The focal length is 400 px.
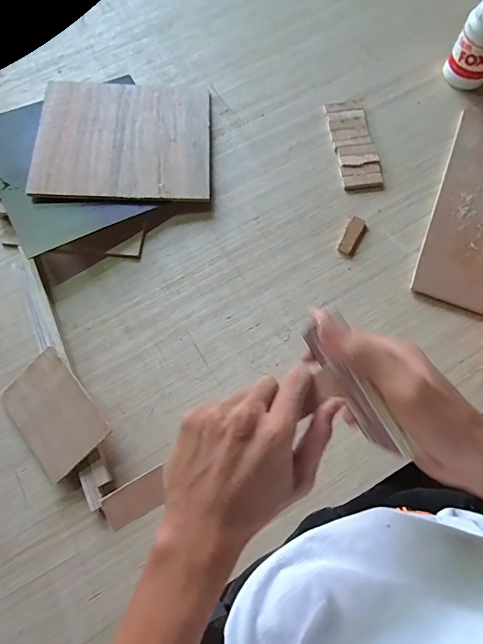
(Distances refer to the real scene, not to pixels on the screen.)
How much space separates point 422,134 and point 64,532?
0.860 m

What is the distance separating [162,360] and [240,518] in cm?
37.1

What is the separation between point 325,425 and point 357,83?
0.724m

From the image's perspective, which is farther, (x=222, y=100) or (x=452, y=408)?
(x=222, y=100)

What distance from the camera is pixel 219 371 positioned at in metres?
0.595

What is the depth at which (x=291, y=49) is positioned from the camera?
2.659ft

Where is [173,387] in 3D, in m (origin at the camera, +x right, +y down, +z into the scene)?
(-0.100, 0.096, 0.589)

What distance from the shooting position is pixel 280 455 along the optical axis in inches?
10.37

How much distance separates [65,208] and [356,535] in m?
0.608

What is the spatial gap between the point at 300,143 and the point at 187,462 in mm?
634

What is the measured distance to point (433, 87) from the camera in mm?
754

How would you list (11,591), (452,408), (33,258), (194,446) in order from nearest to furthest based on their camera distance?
1. (452,408)
2. (194,446)
3. (11,591)
4. (33,258)

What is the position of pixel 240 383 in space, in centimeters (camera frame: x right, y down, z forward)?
(-0.1, 9.1, 58.9)

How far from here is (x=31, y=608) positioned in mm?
505

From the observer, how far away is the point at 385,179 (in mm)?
693

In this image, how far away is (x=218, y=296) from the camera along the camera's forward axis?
0.634 m

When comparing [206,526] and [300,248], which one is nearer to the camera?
[206,526]

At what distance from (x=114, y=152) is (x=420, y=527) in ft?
2.247

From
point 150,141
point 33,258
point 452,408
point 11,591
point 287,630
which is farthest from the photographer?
point 150,141

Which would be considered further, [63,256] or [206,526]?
[63,256]

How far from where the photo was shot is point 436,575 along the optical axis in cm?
30.6

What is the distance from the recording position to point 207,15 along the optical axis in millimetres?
841

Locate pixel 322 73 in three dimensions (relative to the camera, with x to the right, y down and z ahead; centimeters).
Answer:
(15.8, -48.6, 77.9)
